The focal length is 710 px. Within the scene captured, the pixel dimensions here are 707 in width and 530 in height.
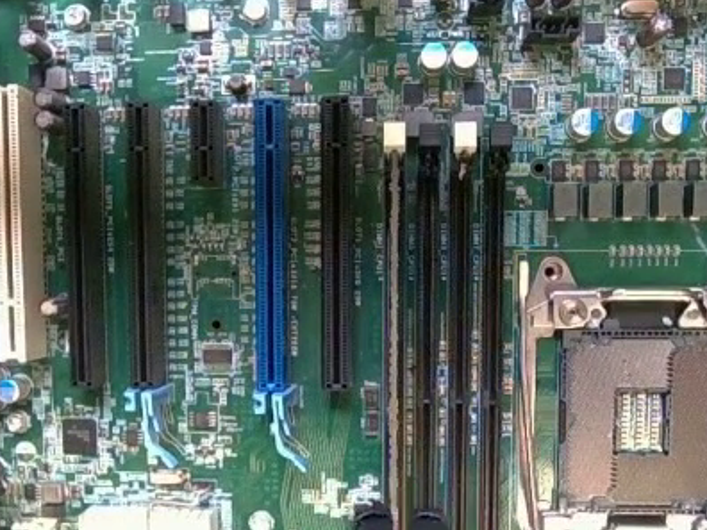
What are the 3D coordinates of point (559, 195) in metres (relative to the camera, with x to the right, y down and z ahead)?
(0.063, -0.021, 0.217)

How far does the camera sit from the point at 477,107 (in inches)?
8.85

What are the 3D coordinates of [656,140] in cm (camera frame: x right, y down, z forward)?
(9.3, -3.8, 22.2)

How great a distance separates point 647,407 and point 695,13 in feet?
0.400

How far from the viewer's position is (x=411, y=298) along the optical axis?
22.2 centimetres

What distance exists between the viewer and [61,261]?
0.230 m

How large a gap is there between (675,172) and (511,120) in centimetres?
5.3

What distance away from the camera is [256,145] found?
0.719 feet

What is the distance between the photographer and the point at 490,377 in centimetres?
22.0

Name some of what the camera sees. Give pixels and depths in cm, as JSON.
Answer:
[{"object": "empty CPU socket", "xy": [645, 413], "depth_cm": 21.9}]

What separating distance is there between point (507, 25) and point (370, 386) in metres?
0.120

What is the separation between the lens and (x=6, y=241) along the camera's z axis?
0.708 ft

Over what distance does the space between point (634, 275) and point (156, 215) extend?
152mm

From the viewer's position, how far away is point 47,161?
23.0 centimetres

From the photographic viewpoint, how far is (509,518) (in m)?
0.220
